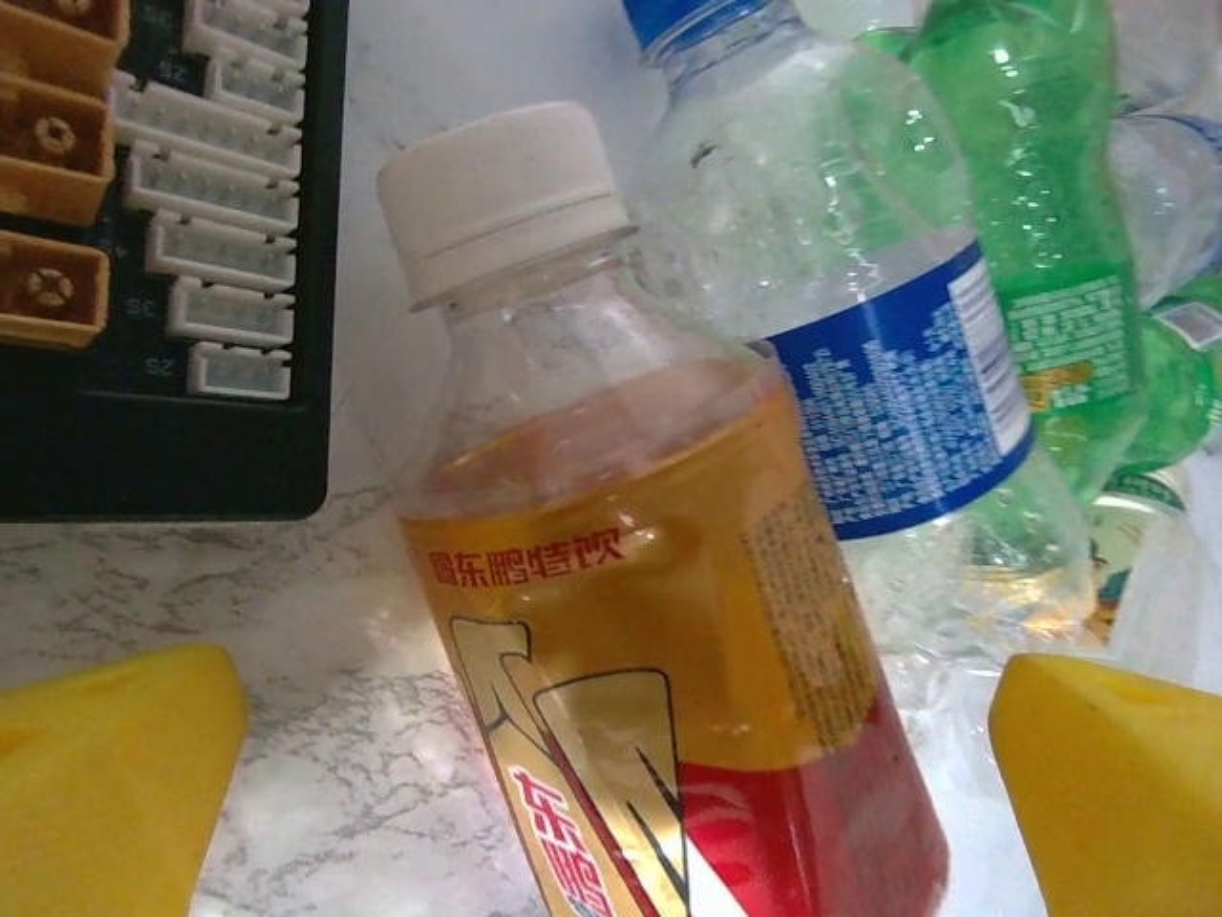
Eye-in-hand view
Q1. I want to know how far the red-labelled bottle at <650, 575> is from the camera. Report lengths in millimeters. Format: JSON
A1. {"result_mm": 83}

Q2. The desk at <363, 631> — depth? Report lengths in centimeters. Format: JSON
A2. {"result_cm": 11.5}

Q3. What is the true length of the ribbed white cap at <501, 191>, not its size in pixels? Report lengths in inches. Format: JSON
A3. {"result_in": 1.1}

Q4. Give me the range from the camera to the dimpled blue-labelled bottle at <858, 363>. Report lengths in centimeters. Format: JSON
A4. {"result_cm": 12.8}

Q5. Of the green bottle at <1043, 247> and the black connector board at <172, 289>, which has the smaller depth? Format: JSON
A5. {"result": "black connector board"}

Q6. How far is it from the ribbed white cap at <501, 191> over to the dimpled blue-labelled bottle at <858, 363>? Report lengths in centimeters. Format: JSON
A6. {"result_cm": 7.1}

